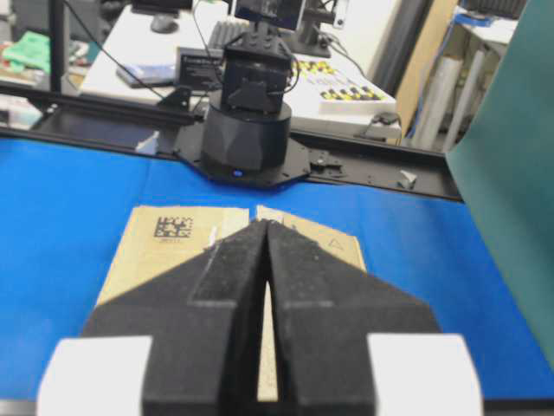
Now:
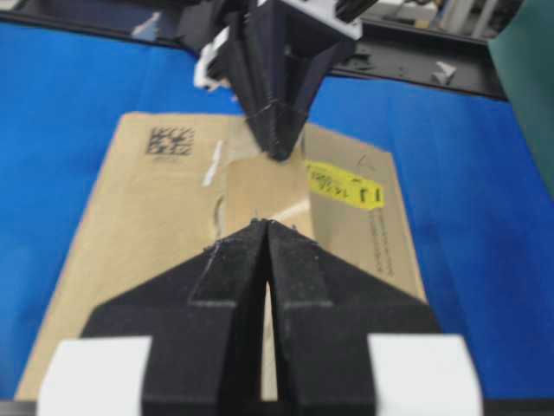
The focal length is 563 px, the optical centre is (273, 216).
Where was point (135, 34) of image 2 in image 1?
[138, 149]
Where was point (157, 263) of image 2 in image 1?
hidden
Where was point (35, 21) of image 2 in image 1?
[51, 139]
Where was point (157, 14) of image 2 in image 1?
[157, 132]
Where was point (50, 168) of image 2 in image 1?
[65, 258]
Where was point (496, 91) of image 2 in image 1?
[454, 194]
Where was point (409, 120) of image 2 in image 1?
[377, 218]
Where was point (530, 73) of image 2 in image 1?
[479, 178]
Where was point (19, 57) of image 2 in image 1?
[38, 168]
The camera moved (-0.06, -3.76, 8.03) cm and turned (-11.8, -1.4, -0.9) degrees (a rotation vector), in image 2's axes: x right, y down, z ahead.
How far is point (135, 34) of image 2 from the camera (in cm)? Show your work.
Match in image 1: (138, 149)
Lens distortion: small
Without the rotation = (138, 149) rotated by (11.8, 1.4, 0.9) degrees = (148, 25)
Parallax in x = 148 - 135 = 13 px
Pixels from centre = 148 - 273 = -125 px
Depth = (focal length * move right - pixels from centre * move ahead) / parallax = (563 * (-0.06) - (-125) * 8.03) / 13 = (-33.78 - (-1003.75)) / 13 = 969.97 / 13 = 74.6 cm
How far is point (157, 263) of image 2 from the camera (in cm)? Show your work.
Match in image 1: hidden, so can't triangulate
Estimated depth: about 31.2 cm
